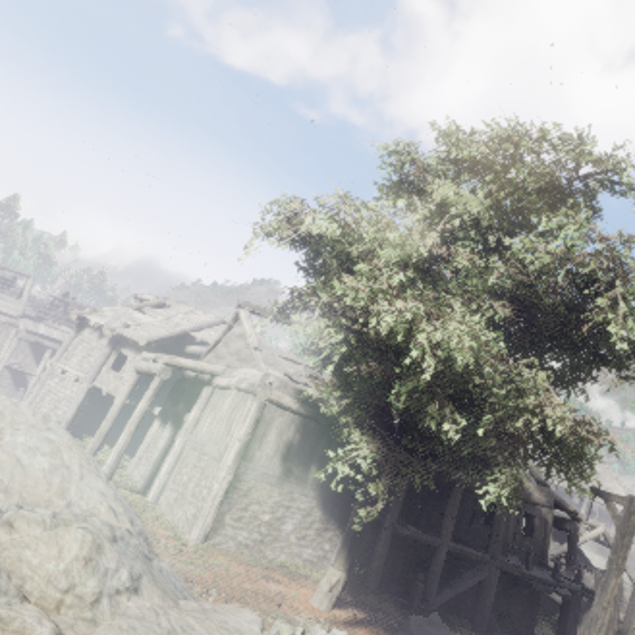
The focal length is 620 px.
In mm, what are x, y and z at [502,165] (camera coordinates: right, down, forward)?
(4919, -4029, 15771)

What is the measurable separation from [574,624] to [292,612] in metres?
14.0

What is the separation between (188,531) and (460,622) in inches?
383

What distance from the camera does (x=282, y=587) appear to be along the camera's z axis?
17510 mm

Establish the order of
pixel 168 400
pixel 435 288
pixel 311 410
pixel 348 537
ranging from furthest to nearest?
pixel 168 400 > pixel 311 410 > pixel 348 537 > pixel 435 288

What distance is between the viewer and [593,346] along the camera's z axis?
15141 millimetres

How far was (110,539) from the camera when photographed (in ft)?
37.4

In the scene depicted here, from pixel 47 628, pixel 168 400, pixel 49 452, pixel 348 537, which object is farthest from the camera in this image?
pixel 168 400

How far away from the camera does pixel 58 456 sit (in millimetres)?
17644

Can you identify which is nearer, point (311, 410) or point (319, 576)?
point (319, 576)

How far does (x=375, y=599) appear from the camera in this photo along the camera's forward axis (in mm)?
18575

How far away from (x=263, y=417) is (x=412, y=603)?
770 cm

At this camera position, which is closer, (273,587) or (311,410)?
(273,587)

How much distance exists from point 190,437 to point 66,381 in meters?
12.1

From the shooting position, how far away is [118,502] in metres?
17.2

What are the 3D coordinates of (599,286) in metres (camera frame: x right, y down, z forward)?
(5.91, -0.65, 12.56)

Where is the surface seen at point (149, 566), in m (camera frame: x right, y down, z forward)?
(-3.16, 4.71, 12.40)

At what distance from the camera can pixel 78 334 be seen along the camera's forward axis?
112ft

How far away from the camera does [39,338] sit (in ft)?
147

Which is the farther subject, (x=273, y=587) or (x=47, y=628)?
(x=273, y=587)

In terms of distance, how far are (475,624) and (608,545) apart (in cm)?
2339

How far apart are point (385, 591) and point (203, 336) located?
17037mm

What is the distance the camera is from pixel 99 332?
33814 millimetres
